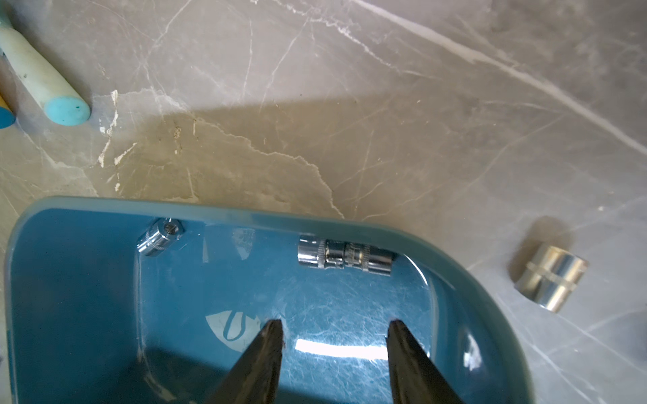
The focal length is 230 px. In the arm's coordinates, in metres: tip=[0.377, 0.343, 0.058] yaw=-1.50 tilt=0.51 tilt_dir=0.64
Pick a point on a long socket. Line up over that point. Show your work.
Long socket: pixel (345, 257)
Spot straight below the gripper: (350, 289)
Offset right in the image: about 0.001 m
Offset up in the image: about 0.022 m
Image right, in the arm's axes = (cos(yaw), sin(yaw)) = (cos(-1.50), sin(-1.50)) = (0.071, -0.997)
Image up, in the arm's axes = (-sin(yaw), cos(yaw)) = (0.997, 0.071)
Move = offset right * image right + offset up * image up = 0.001 * (0.071, -0.997) + 0.022 * (0.997, 0.071) = (0.022, 0.001) m
New position = tip + move = (0.377, 0.343) + (0.022, 0.001) = (0.399, 0.344) m
Length of the move = sqrt(0.022^2 + 0.001^2) = 0.022 m
Lined up already (within 0.02 m)? 0.022 >= 0.02, so no
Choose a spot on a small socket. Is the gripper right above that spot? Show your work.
Small socket: pixel (159, 236)
Spot straight below the gripper: (350, 289)
Offset right in the image: about -0.129 m
Offset up in the image: about 0.026 m
Image right, in the arm's axes = (cos(yaw), sin(yaw)) = (cos(-1.50), sin(-1.50)) = (0.071, -0.997)
Image up, in the arm's axes = (-sin(yaw), cos(yaw)) = (0.997, 0.071)
Move = offset right * image right + offset up * image up = -0.129 * (0.071, -0.997) + 0.026 * (0.997, 0.071) = (0.017, 0.130) m
New position = tip + move = (0.377, 0.343) + (0.017, 0.130) = (0.394, 0.473) m
Length of the move = sqrt(0.017^2 + 0.130^2) = 0.131 m
Lined up (within 0.02 m)? 0.131 >= 0.02, so no
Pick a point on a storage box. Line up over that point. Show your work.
Storage box: pixel (70, 279)
Spot straight below the gripper: (350, 289)
Offset right in the image: about -0.168 m
Offset up in the image: about 0.003 m
Image right, in the arm's axes = (cos(yaw), sin(yaw)) = (cos(-1.50), sin(-1.50)) = (0.071, -0.997)
Image up, in the arm's axes = (-sin(yaw), cos(yaw)) = (0.997, 0.071)
Move = offset right * image right + offset up * image up = -0.168 * (0.071, -0.997) + 0.003 * (0.997, 0.071) = (-0.009, 0.168) m
New position = tip + move = (0.377, 0.343) + (-0.009, 0.168) = (0.368, 0.511) m
Length of the move = sqrt((-0.009)^2 + 0.168^2) = 0.168 m
Lined up already (within 0.02 m)? 0.168 >= 0.02, so no
